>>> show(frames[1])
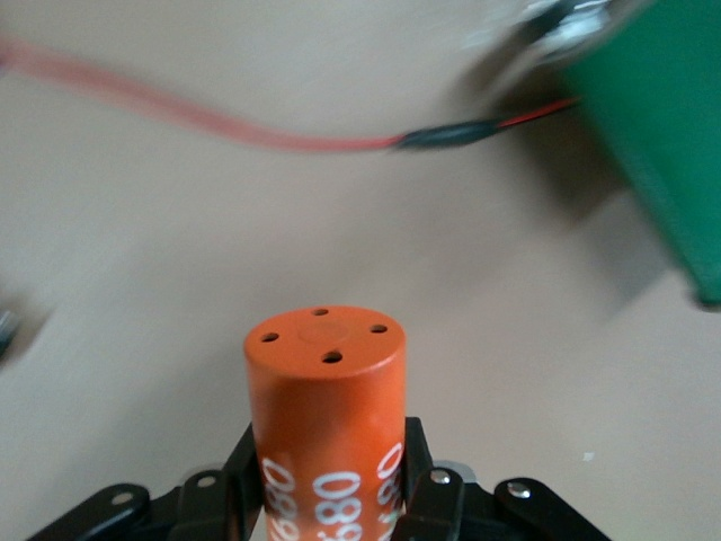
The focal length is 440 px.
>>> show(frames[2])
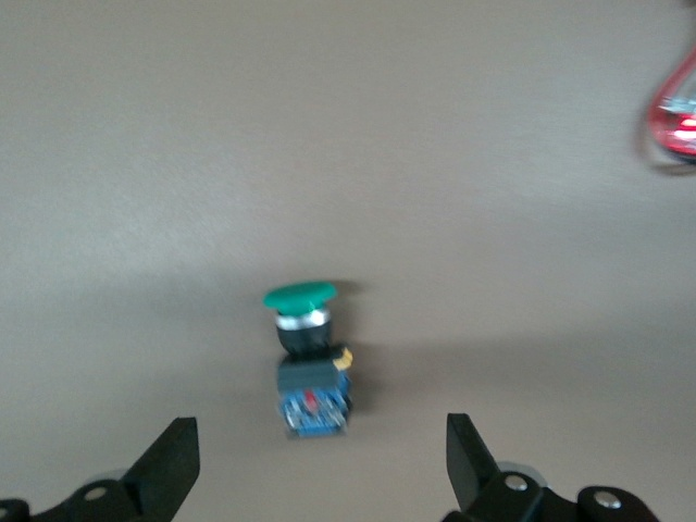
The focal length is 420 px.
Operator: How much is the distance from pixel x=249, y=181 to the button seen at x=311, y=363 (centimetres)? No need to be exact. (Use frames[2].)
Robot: 11 centimetres
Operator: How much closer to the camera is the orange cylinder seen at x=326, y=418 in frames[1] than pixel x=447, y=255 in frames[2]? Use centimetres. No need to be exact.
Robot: 13 centimetres
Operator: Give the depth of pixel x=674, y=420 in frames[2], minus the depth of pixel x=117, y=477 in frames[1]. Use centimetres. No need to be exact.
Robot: -4 centimetres
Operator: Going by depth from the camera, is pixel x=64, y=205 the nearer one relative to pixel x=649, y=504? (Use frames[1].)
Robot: yes
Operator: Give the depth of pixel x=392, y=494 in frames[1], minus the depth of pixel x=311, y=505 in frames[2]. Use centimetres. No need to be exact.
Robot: -13 centimetres
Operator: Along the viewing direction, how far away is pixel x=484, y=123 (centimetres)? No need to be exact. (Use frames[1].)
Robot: 24 centimetres
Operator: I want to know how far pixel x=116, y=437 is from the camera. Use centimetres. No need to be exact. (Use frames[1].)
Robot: 26 centimetres
